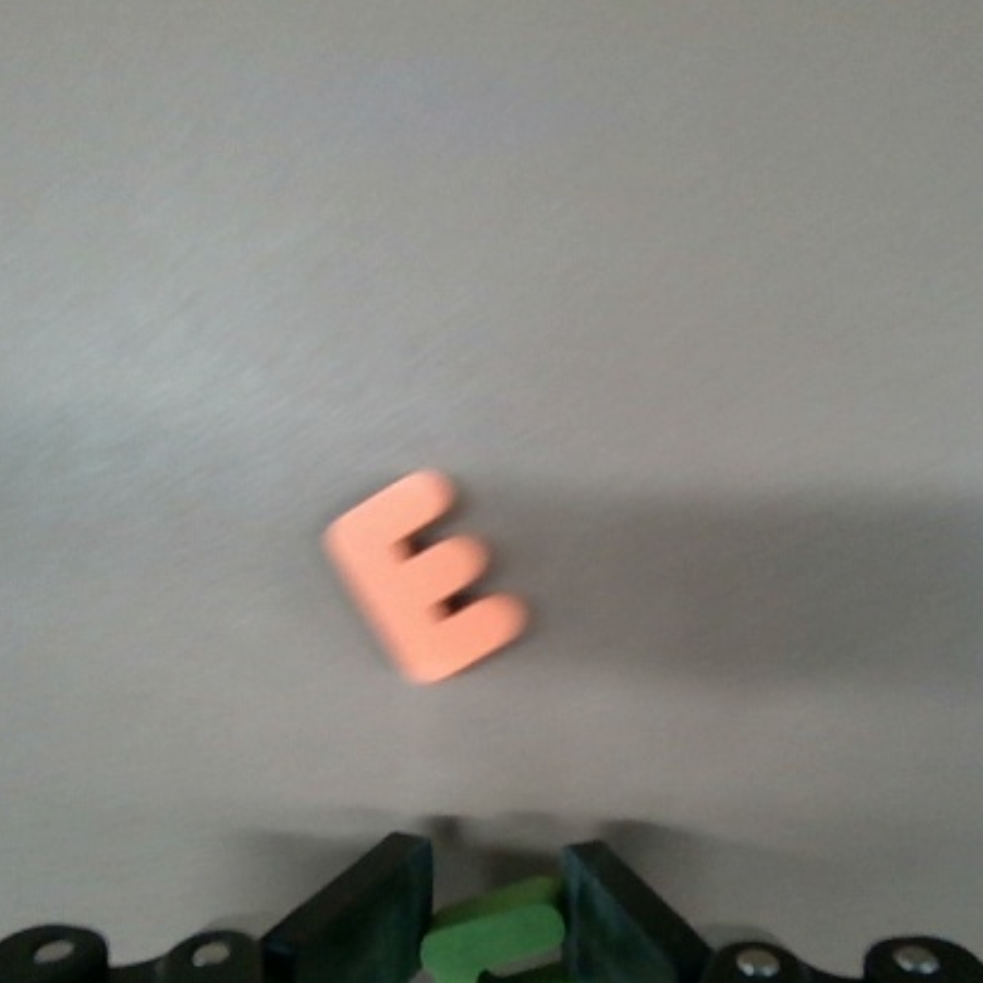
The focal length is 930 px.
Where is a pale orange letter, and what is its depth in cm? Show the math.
Position in the image: (400, 587)
Opposite edges: (376, 497), (474, 660)
Span in pixels = sqrt((474 - 376)^2 + (660 - 497)^2) = 190 px
Actual span: about 3.1 cm
Distance from the camera = focal length * actual span / span in pixels = 930 * 3.1 / 190 = 15.2 cm
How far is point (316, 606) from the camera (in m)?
0.158
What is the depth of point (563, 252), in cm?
15.3
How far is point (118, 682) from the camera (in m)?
0.160
